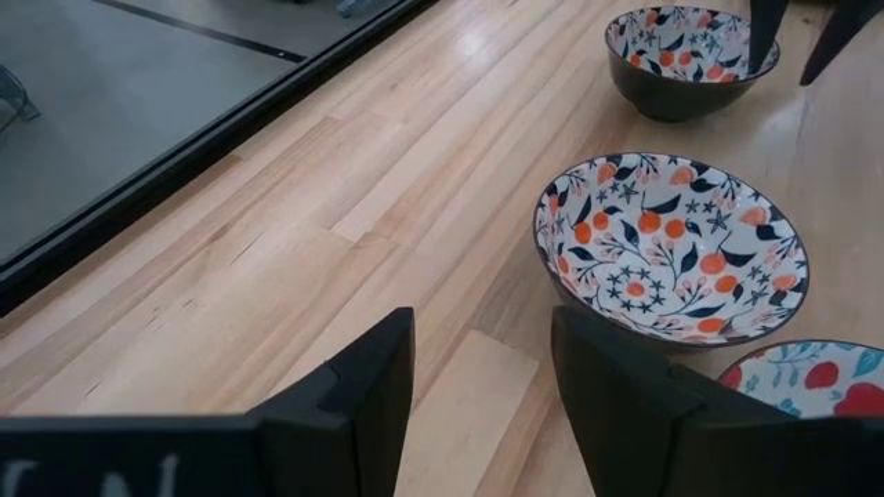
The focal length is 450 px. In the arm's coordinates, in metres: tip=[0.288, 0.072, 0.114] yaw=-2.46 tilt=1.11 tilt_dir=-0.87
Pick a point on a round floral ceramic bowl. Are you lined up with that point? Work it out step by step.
Round floral ceramic bowl: at (670, 249)
Spot straight below the gripper: (478, 485)
Offset right in the picture ~ 0.115 m
Offset up in the picture ~ 0.117 m
Picture right, in the arm's axes = (cos(yaw), sin(yaw)) = (cos(-2.46), sin(-2.46)) = (-0.777, -0.630)
Picture up, in the arm's axes = (-sin(yaw), cos(yaw)) = (0.630, -0.777)
Move = offset right * picture right + offset up * picture up = 0.115 * (-0.777, -0.630) + 0.117 * (0.630, -0.777) = (-0.016, -0.163) m
New position = tip + move = (0.288, 0.072) + (-0.016, -0.163) = (0.272, -0.091) m
Length of the move = sqrt((-0.016)**2 + (-0.163)**2) = 0.164 m
Lined up (within 0.02 m)? 0.164 >= 0.02, so no
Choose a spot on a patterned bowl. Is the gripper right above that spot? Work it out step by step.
Patterned bowl: at (677, 46)
Spot straight below the gripper: (478, 485)
Offset right in the picture ~ 0.183 m
Offset up in the picture ~ 0.324 m
Picture right, in the arm's axes = (cos(yaw), sin(yaw)) = (cos(-2.46), sin(-2.46)) = (-0.777, -0.630)
Picture up, in the arm's axes = (-sin(yaw), cos(yaw)) = (0.630, -0.777)
Move = offset right * picture right + offset up * picture up = 0.183 * (-0.777, -0.630) + 0.324 * (0.630, -0.777) = (0.062, -0.367) m
New position = tip + move = (0.288, 0.072) + (0.062, -0.367) = (0.350, -0.295) m
Length of the move = sqrt(0.062**2 + (-0.367)**2) = 0.372 m
Lined up (within 0.02 m)? 0.372 >= 0.02, so no
